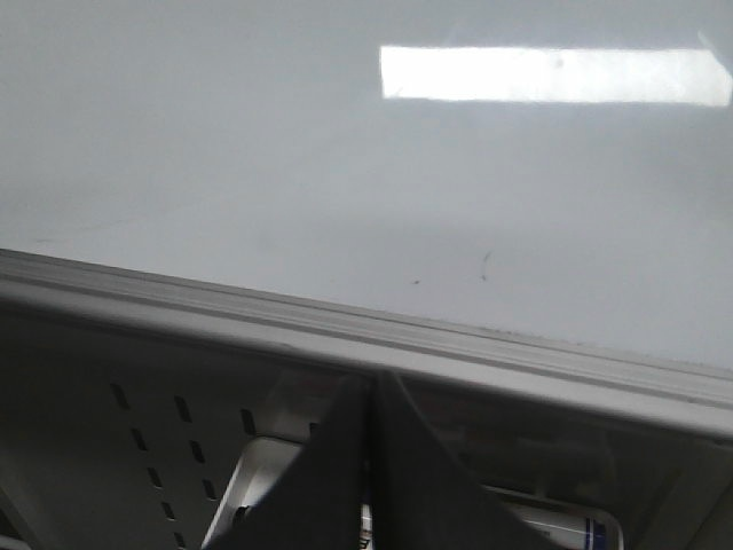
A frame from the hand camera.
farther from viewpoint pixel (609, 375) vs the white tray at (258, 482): white tray at (258, 482)
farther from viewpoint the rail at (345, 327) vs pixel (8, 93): pixel (8, 93)
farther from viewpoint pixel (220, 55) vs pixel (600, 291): pixel (220, 55)
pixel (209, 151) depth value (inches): 9
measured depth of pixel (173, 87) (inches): 9
